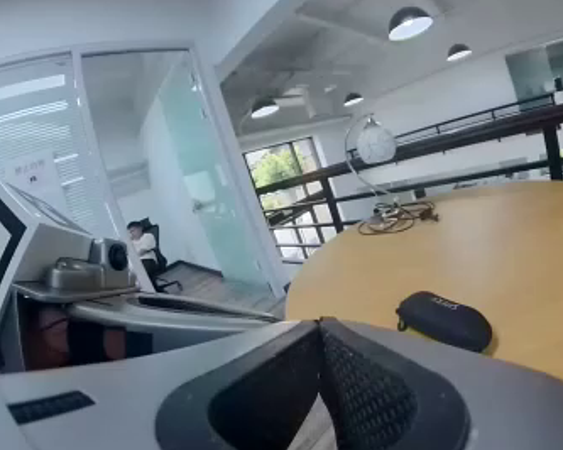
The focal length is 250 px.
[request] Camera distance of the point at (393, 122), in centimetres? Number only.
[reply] 568.4
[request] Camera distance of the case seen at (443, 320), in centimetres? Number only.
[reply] 32.1
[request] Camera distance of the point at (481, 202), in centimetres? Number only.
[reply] 71.9
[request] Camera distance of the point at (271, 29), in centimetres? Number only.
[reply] 166.2
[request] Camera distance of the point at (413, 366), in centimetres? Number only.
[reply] 6.4
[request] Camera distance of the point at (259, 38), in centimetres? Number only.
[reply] 175.1
